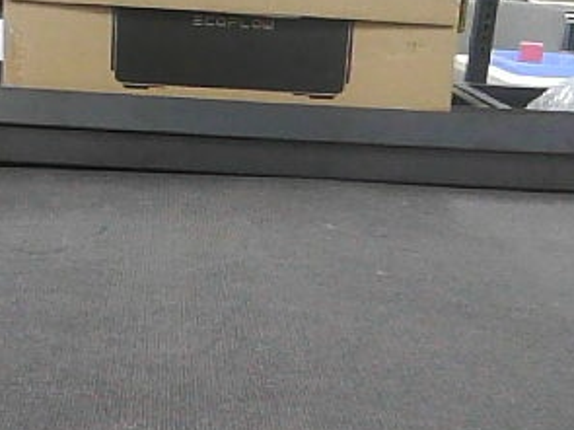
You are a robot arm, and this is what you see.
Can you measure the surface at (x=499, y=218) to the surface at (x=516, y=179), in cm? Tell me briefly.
The 3D distance between the surface at (x=499, y=218) and the surface at (x=516, y=179) comes to 18.8 centimetres.
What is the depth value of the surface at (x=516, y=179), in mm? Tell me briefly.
From the viewpoint of this photo, the surface at (x=516, y=179) is 1053 millimetres away.
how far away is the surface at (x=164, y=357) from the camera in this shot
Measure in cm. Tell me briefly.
In this image, the depth of the surface at (x=164, y=357) is roughly 54.6 centimetres.
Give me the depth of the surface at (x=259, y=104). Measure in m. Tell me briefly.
The surface at (x=259, y=104) lies at roughly 0.966 metres from the camera.
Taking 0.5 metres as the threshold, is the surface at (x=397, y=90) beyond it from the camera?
Yep.
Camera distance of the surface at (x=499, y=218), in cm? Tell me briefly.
The depth of the surface at (x=499, y=218) is 87.8 centimetres.
